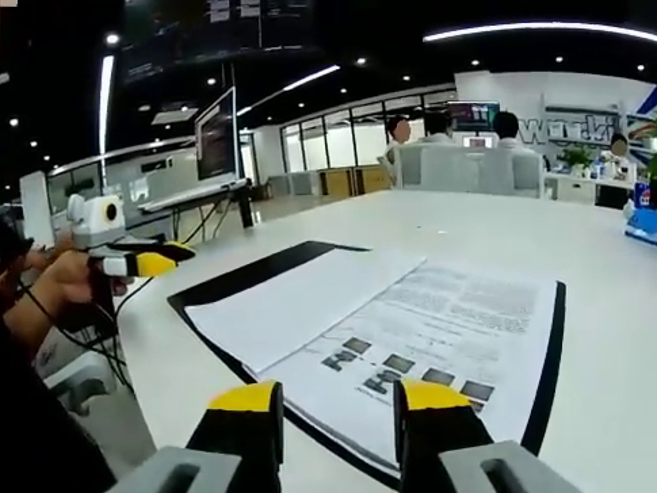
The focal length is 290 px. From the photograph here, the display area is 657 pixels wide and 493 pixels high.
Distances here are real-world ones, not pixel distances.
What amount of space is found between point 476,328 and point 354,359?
11.3 centimetres

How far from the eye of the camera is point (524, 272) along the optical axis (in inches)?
12.67

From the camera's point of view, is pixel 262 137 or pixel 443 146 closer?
pixel 443 146

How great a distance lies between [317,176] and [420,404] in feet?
19.26

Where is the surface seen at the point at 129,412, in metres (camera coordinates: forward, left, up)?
(0.269, 0.278, -0.223)

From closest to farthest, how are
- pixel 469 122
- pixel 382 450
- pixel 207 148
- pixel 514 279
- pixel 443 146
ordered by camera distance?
pixel 382 450, pixel 514 279, pixel 207 148, pixel 443 146, pixel 469 122

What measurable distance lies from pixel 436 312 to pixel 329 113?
19.307 feet

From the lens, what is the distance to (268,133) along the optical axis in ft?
17.90

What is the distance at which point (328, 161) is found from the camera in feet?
18.60

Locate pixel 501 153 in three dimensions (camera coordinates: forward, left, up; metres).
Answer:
(1.080, -0.788, 0.436)

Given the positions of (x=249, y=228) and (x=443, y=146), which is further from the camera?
(x=443, y=146)

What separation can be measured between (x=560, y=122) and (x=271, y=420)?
526.8 centimetres

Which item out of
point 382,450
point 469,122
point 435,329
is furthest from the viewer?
point 469,122

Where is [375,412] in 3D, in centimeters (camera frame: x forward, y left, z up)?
(15.3, -2.9, -10.3)

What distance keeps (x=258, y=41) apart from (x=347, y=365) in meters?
0.84

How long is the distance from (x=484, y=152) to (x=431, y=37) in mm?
2965

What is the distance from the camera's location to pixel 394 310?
27.3 centimetres

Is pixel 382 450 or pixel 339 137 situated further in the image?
pixel 339 137

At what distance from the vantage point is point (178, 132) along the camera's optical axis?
5130mm

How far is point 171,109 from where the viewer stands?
4.43m

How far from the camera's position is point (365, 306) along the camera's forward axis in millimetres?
293

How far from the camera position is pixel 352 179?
579.9cm

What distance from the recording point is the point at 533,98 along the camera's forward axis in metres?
3.36
